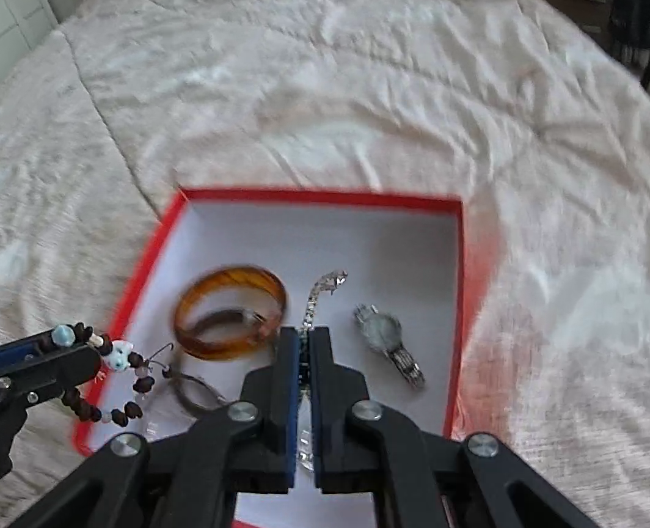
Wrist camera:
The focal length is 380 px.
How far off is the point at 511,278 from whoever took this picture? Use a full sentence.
In camera coordinates, the point at 511,278 has a depth of 0.209 meters.
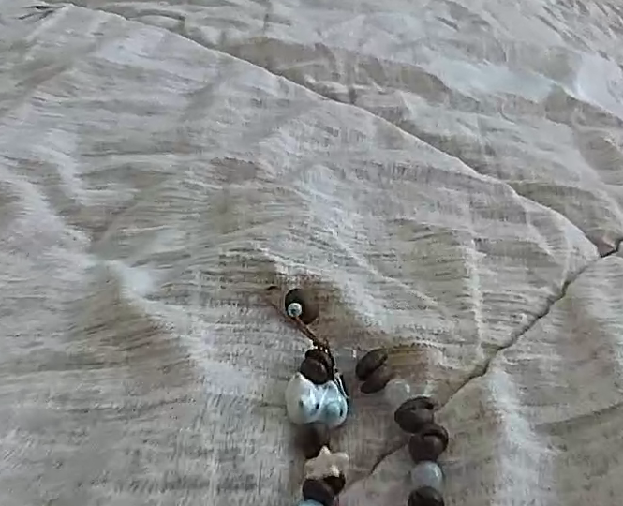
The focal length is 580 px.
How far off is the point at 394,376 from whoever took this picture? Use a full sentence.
In camera coordinates, the point at 394,376 has a depth of 0.155 meters.
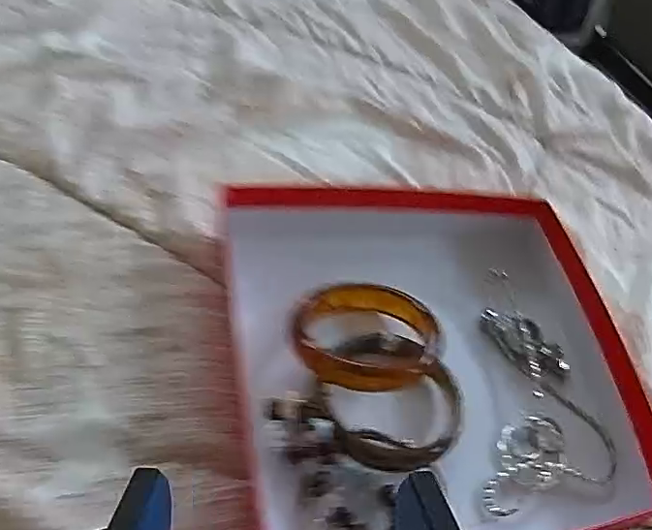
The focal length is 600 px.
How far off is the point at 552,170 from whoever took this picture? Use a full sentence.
In camera coordinates, the point at 552,170 has a depth of 0.454 meters.
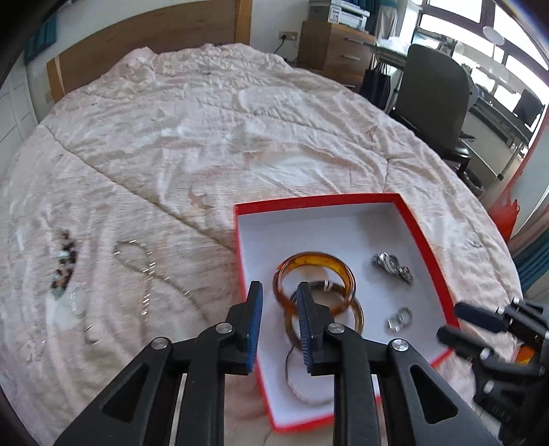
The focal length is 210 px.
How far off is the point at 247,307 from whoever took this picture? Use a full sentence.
In camera coordinates, the point at 247,307 has a depth of 0.094 meters.
